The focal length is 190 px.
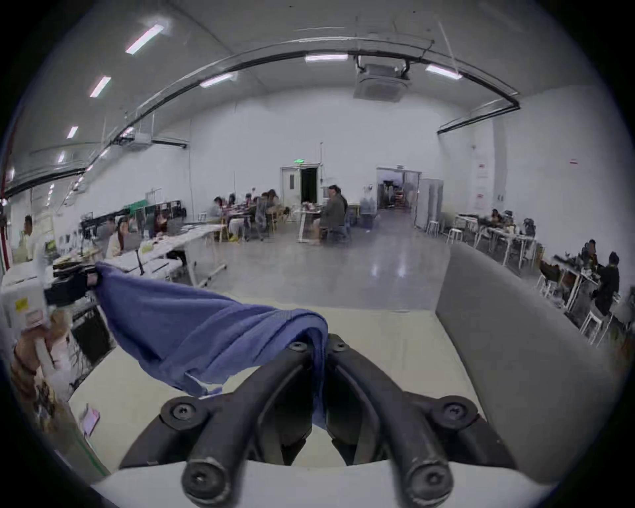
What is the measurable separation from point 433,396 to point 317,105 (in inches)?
307.50

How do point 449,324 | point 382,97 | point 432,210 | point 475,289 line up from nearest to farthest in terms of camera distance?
point 475,289 → point 449,324 → point 382,97 → point 432,210

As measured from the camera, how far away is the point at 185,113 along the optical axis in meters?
5.318

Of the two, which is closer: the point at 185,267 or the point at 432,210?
the point at 185,267

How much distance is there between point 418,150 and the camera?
5620 millimetres

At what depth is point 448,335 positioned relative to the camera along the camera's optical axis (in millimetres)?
868

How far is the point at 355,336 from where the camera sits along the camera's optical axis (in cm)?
98.1

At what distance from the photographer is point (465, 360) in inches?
25.35

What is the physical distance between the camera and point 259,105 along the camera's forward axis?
18.391 ft

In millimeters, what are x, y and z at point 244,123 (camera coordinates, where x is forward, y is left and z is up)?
(5905, 2893, 5163)

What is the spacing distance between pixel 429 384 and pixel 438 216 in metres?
6.145

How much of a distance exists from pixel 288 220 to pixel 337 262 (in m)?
3.861

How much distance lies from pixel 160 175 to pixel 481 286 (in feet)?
37.686

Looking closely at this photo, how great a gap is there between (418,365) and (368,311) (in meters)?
0.513

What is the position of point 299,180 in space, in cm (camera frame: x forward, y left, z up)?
(655.5, 64.9, 271.1)

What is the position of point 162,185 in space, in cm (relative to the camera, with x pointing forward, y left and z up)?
(698.1, 783.0, 350.2)

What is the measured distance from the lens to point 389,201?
21.829ft

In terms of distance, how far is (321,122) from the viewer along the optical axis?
571.8cm

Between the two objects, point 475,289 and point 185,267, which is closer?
point 475,289

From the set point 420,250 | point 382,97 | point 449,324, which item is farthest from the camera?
point 420,250

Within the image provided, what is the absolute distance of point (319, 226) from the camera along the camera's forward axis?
4.029 meters

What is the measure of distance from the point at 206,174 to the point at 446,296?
28.928 feet

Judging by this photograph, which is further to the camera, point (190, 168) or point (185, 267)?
point (190, 168)
